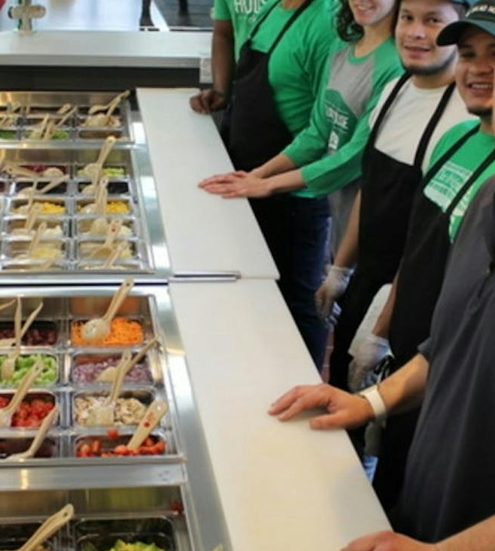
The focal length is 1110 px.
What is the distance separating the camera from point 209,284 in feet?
9.42

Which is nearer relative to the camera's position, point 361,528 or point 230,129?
point 361,528

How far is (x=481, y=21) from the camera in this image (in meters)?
2.19

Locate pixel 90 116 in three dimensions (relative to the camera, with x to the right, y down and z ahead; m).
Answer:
(-0.62, -0.63, 4.38)

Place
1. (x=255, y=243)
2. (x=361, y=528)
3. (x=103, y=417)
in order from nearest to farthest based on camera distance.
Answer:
(x=361, y=528)
(x=103, y=417)
(x=255, y=243)

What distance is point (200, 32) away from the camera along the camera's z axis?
5.37 m

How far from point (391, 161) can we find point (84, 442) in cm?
114

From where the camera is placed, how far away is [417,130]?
2.88m

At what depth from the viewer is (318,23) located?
3.80m

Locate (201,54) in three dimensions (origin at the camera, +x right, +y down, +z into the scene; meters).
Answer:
(-0.20, -0.95, 4.75)

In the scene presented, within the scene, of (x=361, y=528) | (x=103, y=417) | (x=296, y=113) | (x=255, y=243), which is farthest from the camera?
(x=296, y=113)

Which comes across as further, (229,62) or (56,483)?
(229,62)

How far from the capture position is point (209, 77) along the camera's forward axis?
4703mm

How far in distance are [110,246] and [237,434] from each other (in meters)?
1.16

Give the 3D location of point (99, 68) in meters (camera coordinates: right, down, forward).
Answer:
(-0.62, -0.87, 4.62)

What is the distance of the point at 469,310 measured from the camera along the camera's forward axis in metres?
1.87

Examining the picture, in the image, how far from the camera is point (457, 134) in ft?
8.61

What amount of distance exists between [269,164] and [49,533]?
189cm

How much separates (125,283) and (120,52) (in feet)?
6.64

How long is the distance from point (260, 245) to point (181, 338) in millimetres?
629

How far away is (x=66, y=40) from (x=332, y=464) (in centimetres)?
318

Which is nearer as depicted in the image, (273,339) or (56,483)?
(56,483)

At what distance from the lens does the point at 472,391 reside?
182 centimetres
